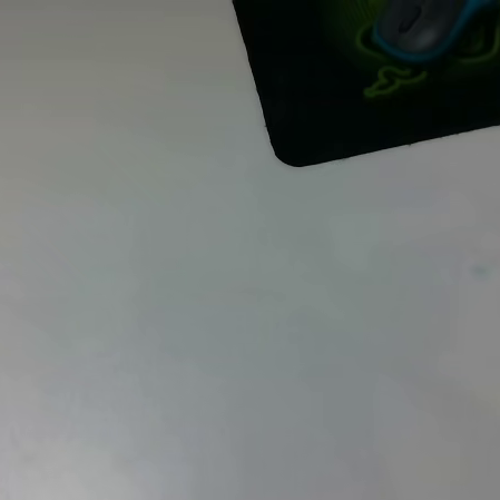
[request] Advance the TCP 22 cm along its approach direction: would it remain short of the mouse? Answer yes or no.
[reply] yes
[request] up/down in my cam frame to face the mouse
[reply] up
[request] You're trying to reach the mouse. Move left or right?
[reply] right
